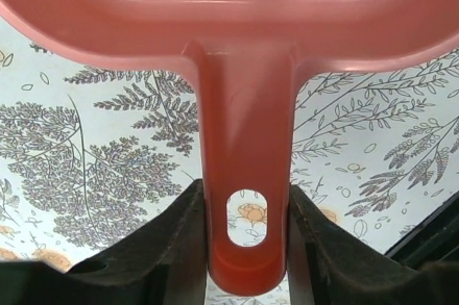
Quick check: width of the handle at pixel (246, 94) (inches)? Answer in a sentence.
The span of the handle at pixel (246, 94) from edge to edge is 1.0 inches.

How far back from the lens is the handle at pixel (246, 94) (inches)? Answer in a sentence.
Seen from the camera, the handle at pixel (246, 94) lies at a depth of 4.5 inches.

